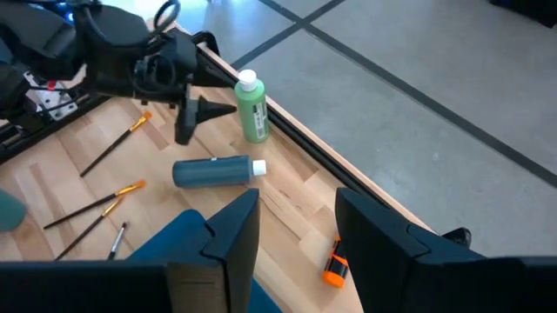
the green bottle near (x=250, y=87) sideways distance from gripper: Left: 5 centimeters
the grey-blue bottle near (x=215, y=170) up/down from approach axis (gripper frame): Down: 14 centimeters
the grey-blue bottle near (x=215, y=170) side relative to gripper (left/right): Left
